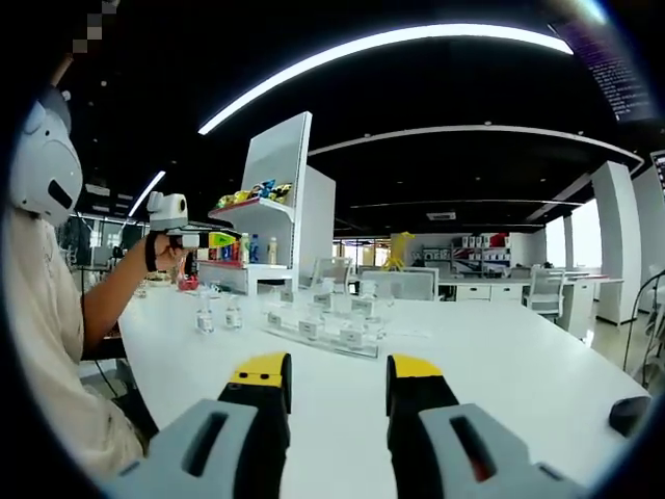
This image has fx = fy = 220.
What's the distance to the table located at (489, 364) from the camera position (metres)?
0.32 metres.

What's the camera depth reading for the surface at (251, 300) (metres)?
0.96 metres.

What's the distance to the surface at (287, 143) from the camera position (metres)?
1.50 metres.

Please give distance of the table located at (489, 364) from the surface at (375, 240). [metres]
5.09 metres.

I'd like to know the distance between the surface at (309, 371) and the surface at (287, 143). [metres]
1.59 metres.

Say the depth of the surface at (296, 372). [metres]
0.34 metres.

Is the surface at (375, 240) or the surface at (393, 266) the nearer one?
The surface at (393, 266).

